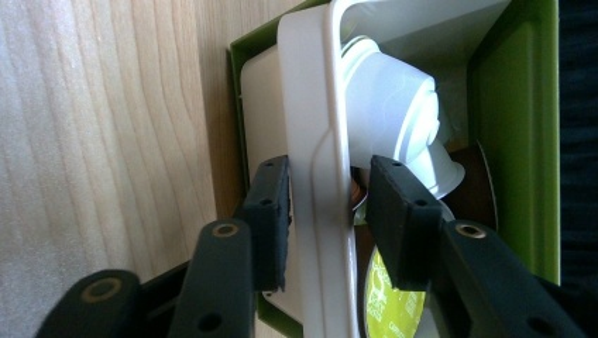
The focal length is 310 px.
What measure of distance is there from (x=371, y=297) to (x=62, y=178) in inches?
3.79

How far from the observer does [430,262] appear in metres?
0.071

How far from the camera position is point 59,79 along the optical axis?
0.077 m

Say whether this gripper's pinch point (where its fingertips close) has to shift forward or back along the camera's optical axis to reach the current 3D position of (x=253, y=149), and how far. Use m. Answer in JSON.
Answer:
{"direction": "forward", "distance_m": 0.029}

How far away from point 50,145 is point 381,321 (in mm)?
112

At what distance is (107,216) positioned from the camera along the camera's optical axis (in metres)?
0.088

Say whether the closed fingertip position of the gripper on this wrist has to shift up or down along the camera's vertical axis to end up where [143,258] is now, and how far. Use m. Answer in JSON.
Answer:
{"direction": "down", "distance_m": 0.023}

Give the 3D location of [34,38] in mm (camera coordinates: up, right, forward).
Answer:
(31, -63, 72)

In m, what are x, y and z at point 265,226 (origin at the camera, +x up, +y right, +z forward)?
(-0.013, -0.008, 0.072)

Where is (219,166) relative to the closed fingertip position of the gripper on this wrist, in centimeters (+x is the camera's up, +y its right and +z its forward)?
(0.7, -4.4, 2.6)

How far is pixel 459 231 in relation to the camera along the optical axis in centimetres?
6.5

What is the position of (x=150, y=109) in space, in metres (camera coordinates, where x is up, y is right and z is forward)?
(0.020, -0.050, 0.103)

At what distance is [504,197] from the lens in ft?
0.441

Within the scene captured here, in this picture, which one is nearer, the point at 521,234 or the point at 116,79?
the point at 116,79

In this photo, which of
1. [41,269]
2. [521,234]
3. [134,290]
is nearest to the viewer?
[134,290]

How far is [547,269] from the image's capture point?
0.112 m

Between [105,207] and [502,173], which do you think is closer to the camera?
[105,207]

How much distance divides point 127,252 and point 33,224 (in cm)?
2.8

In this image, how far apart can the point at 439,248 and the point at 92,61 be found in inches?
4.03

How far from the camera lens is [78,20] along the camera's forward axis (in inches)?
3.22

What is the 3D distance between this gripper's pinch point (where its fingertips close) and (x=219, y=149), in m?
0.054

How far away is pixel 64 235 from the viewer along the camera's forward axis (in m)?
0.077

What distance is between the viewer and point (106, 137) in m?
0.088

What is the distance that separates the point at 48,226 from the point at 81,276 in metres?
0.016

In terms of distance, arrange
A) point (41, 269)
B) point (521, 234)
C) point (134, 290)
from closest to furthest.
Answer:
1. point (134, 290)
2. point (41, 269)
3. point (521, 234)

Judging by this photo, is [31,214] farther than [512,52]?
No

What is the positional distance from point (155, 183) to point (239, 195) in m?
0.052
